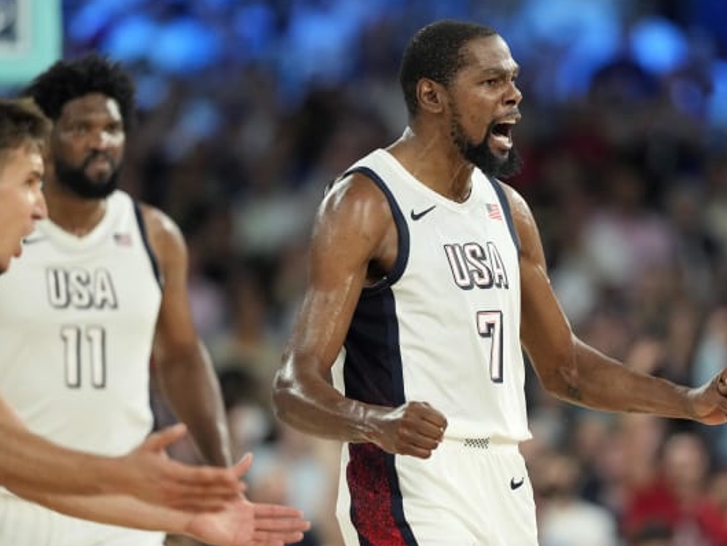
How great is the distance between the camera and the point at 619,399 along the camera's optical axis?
1221 cm

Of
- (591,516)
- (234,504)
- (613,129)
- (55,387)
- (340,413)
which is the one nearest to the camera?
(234,504)

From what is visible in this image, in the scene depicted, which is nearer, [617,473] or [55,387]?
[55,387]

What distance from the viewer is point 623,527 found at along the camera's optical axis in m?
21.5

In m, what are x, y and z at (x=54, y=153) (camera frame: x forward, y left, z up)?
(14.46, 1.28, 0.50)

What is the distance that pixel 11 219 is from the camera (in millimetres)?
10497

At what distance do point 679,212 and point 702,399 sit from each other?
571 inches

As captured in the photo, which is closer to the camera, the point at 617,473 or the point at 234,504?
the point at 234,504

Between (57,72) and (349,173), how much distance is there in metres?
3.30

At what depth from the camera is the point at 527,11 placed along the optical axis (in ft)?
97.5

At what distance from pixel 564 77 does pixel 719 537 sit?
27.6ft

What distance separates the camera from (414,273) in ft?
37.7

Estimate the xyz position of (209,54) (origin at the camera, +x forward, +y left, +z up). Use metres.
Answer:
(29.39, 1.30, 1.84)

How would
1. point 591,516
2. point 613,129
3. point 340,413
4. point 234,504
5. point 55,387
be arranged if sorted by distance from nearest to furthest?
point 234,504 < point 340,413 < point 55,387 < point 591,516 < point 613,129

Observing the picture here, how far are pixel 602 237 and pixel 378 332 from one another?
46.8 feet

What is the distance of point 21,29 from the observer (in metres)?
17.7

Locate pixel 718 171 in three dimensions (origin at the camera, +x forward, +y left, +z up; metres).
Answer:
(26.72, -2.72, 0.78)

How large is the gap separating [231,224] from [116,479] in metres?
17.5

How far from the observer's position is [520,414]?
38.7 feet

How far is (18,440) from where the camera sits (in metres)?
9.05

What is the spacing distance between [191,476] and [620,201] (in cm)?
1772

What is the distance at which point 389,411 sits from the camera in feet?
33.7

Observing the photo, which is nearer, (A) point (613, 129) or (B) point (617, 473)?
(B) point (617, 473)
